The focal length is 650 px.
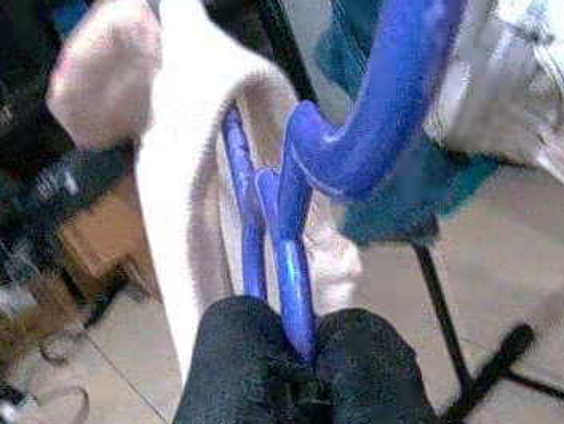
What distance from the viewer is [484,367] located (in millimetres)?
1058

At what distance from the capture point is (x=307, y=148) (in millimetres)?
73

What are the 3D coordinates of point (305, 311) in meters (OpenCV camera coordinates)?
(0.003, 0.014, 0.089)

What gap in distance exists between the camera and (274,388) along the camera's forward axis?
7.1 cm

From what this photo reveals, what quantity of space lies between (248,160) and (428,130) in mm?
557

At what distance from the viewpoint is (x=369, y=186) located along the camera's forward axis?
0.068 meters

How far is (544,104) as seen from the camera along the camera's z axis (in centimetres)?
58.8

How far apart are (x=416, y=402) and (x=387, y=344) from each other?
0.039ft

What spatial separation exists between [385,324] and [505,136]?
0.606 m

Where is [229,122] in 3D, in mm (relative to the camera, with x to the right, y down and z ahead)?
(-12, -19, 145)

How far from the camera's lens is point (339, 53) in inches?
27.80

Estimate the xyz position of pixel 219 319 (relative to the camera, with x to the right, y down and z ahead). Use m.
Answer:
(-0.008, 0.014, 0.085)

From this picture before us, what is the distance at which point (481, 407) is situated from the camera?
1.044 metres

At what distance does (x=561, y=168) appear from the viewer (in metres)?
0.617

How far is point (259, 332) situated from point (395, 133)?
3.4 cm

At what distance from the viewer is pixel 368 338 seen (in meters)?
0.083

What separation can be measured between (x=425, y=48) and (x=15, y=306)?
0.343 metres

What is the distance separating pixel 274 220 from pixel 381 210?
0.595 meters
